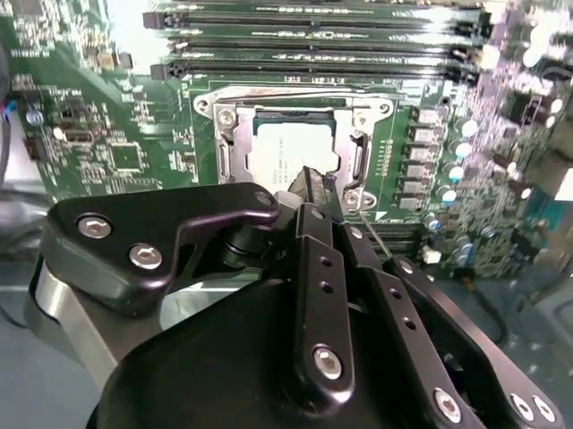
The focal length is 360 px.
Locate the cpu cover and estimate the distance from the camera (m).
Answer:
(226, 154), 0.189 m

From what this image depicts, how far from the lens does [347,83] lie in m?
0.178

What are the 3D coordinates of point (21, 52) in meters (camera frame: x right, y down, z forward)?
(-0.126, -0.076, 0.167)

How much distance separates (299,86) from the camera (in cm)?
17.7

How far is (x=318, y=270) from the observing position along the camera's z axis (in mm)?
87

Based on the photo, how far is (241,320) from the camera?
7.3cm

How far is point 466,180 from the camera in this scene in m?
0.209

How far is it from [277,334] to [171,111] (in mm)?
146

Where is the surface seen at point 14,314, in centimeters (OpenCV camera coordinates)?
(-16.5, 6.2, 21.3)

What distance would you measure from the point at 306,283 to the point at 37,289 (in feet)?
0.191

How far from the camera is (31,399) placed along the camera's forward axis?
0.556ft

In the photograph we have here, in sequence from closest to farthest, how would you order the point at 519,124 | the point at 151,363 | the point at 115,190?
the point at 151,363
the point at 519,124
the point at 115,190

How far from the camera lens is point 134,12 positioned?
160 mm

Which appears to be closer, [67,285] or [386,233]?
[67,285]

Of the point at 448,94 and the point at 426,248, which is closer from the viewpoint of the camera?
the point at 448,94

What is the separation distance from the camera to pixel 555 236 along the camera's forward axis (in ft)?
0.697

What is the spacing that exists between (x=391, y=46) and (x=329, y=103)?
39 mm

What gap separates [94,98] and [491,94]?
20.5 cm
